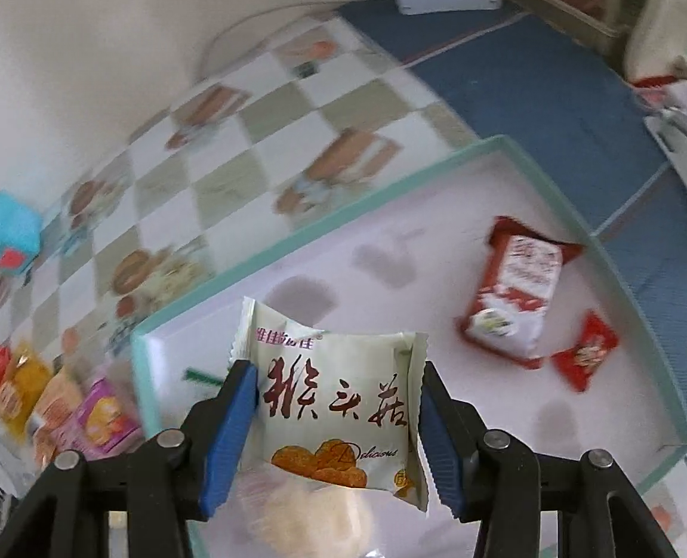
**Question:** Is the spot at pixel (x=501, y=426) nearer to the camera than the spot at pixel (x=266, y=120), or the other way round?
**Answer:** spot at pixel (x=501, y=426)

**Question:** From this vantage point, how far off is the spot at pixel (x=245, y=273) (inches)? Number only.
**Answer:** 9.2

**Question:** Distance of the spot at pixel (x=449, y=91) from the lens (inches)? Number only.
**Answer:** 10.8

